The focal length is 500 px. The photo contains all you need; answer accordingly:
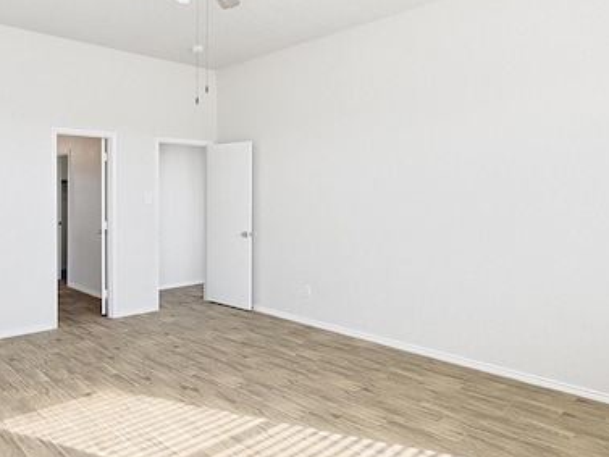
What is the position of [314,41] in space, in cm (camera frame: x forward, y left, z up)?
(538, -9, 204)

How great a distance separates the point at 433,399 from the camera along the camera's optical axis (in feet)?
12.3

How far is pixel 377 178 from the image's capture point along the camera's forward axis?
4958 mm

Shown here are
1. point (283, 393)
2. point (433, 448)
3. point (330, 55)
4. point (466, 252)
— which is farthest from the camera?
point (330, 55)

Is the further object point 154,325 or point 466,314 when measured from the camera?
point 154,325

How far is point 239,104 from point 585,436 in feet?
15.6

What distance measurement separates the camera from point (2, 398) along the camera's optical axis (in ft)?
10.8

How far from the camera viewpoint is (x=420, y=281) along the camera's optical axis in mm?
4710

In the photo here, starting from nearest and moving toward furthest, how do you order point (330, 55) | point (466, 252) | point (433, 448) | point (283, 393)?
1. point (433, 448)
2. point (283, 393)
3. point (466, 252)
4. point (330, 55)

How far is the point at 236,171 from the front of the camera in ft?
20.2

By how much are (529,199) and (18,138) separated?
4627 millimetres

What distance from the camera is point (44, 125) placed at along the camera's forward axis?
15.7ft

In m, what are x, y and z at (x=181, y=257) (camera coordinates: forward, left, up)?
(7.47, 1.90, -0.45)

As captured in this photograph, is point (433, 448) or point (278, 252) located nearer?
point (433, 448)

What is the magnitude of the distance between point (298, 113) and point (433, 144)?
1692 millimetres

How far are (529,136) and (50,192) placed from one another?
441cm

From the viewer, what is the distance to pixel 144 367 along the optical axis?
407cm

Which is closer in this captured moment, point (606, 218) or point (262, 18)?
point (606, 218)

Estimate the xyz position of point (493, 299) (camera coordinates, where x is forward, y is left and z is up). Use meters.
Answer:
(4.31, -1.48, -0.56)

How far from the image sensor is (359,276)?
5.15 metres

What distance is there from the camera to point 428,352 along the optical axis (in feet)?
15.4

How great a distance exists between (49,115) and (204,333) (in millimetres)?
2806

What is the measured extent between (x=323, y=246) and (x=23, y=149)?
328 cm
